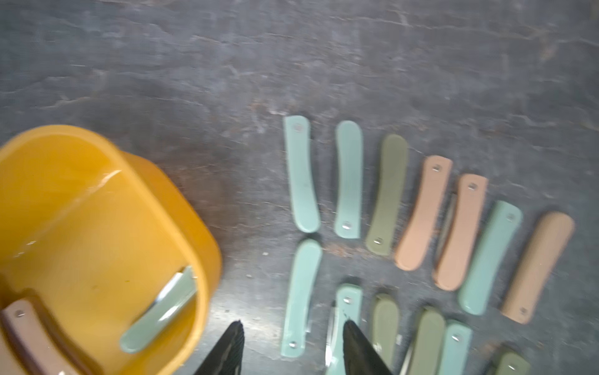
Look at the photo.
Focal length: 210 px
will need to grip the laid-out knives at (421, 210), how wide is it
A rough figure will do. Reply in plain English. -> Close to 2 cm.
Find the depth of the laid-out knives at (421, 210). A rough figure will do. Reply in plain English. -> About 19 cm from the camera.
